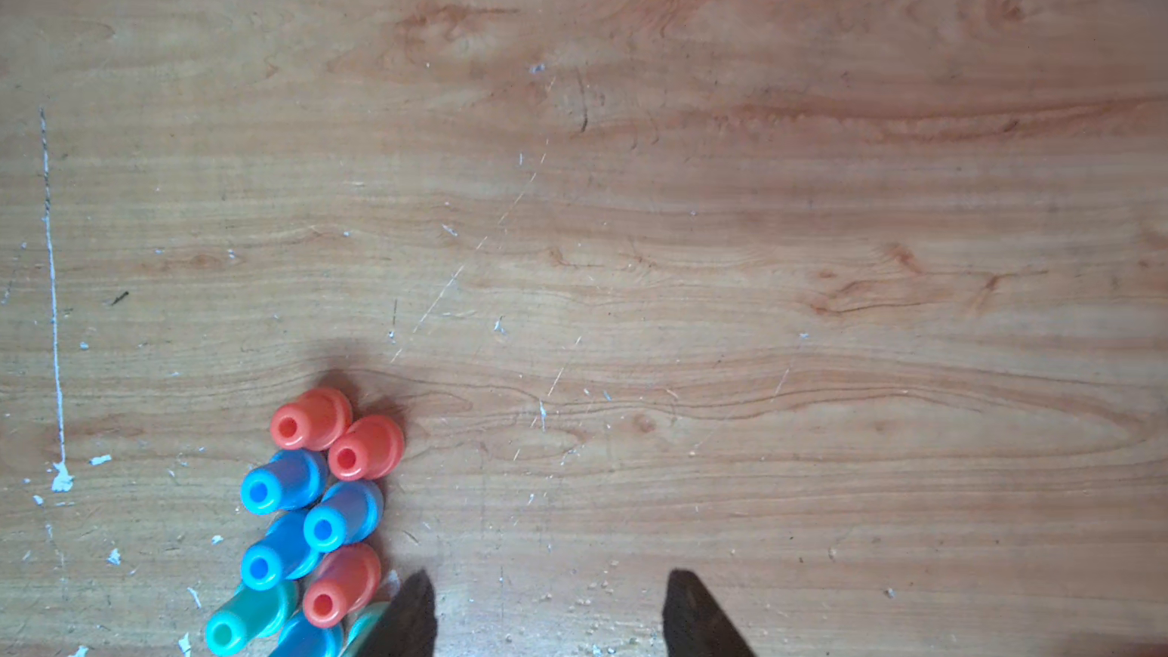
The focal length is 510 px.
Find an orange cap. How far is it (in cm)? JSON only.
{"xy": [347, 575], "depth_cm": 21.0}
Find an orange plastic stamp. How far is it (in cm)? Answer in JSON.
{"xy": [367, 451], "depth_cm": 20.9}
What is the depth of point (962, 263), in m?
0.235
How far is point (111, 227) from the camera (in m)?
0.253
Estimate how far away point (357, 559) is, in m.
0.220
